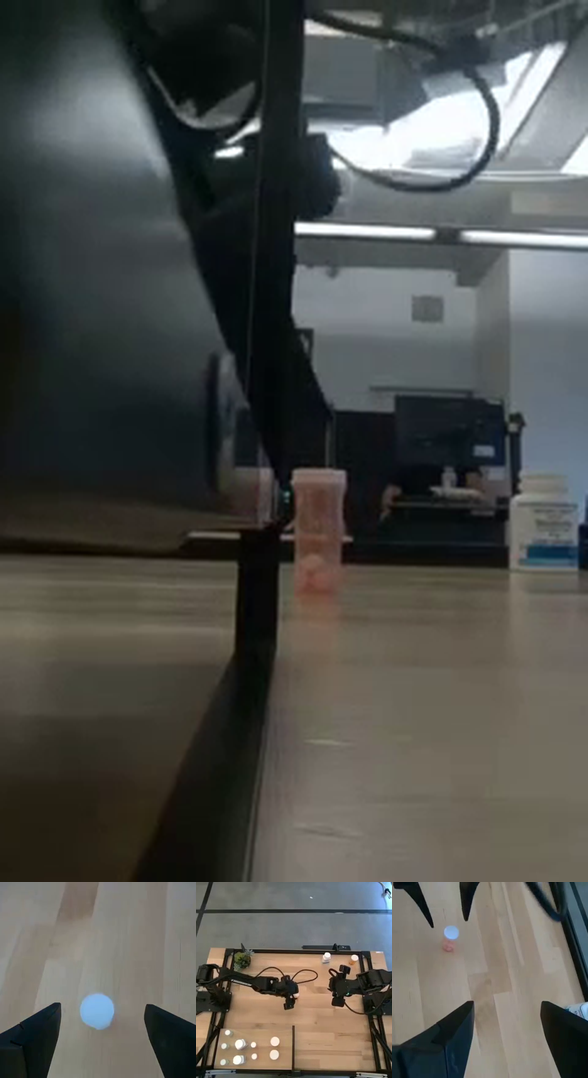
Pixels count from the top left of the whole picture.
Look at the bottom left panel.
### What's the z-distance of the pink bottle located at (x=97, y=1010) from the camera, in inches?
5.3 in

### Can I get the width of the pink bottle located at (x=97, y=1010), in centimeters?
2.7 cm

